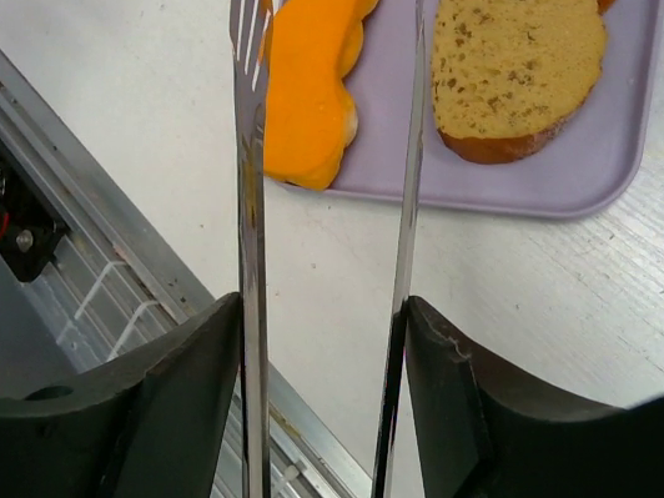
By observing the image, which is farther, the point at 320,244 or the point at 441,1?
the point at 320,244

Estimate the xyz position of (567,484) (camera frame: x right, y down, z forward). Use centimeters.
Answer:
(2.4, 2.5, 5.0)

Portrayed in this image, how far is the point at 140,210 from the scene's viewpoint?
1.273 feet

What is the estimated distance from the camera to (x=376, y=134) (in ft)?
0.98

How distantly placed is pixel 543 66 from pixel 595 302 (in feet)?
0.40

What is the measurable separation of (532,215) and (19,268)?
428mm

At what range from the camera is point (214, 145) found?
0.36 meters

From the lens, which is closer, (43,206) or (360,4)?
(360,4)

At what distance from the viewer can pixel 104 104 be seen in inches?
16.28

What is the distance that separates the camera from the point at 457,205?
26.6 cm

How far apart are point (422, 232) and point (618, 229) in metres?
0.10

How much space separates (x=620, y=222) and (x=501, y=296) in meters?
0.07

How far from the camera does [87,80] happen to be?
42.4 cm

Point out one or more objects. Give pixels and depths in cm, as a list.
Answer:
- wavy orange loaf (318, 59): 28.4 cm
- brown-crusted slice (524, 53): 24.1 cm

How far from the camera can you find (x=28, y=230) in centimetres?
43.4

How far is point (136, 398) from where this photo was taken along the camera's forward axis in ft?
0.25

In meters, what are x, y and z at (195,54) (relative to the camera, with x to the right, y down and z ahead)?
(-0.103, -0.148, 0.372)
